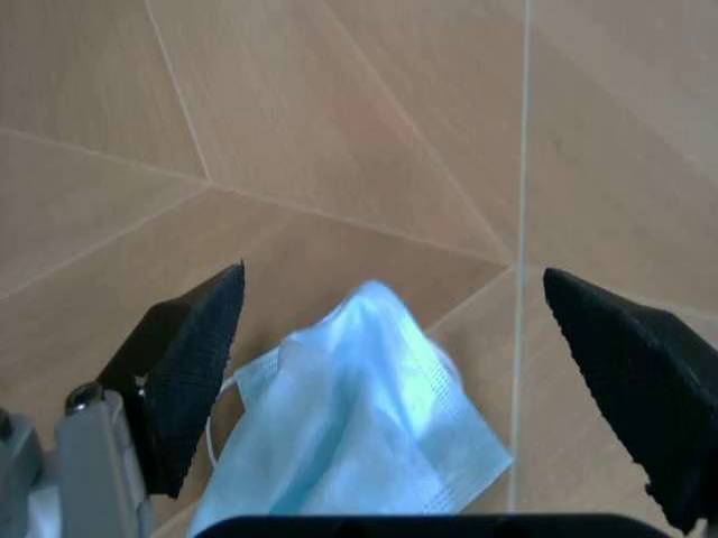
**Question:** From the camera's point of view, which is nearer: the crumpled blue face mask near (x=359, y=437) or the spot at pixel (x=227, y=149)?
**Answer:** The crumpled blue face mask near (x=359, y=437).

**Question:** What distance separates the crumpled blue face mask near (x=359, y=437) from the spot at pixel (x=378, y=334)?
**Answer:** 3.8 centimeters.

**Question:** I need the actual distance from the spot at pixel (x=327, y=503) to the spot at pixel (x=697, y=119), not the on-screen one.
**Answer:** 32.0 centimeters.

